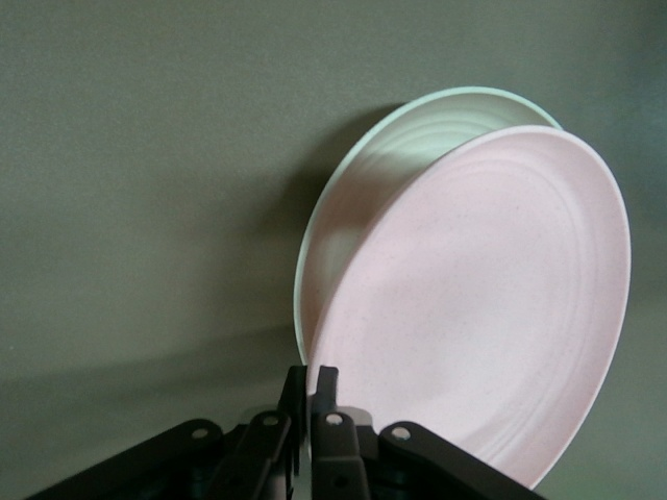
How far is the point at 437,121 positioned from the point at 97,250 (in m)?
0.164

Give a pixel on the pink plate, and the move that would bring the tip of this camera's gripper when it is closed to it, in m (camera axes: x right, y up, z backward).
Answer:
(489, 302), offset (0.082, 0.040, -0.026)

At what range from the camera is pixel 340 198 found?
0.188 meters

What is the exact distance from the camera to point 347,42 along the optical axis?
186mm

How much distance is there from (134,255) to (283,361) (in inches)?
3.41

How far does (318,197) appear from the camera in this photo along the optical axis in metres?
0.194

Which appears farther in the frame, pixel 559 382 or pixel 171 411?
pixel 559 382

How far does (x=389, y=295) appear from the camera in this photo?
0.165m

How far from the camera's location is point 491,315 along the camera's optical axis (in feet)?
0.634

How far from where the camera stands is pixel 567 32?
237 millimetres

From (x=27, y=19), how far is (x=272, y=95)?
0.291ft

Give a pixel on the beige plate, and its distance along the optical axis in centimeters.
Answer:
[416,136], 19.4 centimeters

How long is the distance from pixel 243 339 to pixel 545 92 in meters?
0.222

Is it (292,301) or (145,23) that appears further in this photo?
(292,301)

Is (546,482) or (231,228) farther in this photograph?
(546,482)

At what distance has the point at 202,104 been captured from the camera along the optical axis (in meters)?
0.167

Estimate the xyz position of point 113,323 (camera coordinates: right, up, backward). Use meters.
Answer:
(-0.094, -0.029, -0.169)

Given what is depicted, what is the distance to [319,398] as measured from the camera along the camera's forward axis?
0.134 meters

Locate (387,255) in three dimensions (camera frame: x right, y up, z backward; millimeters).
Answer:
(20, 0, -161)
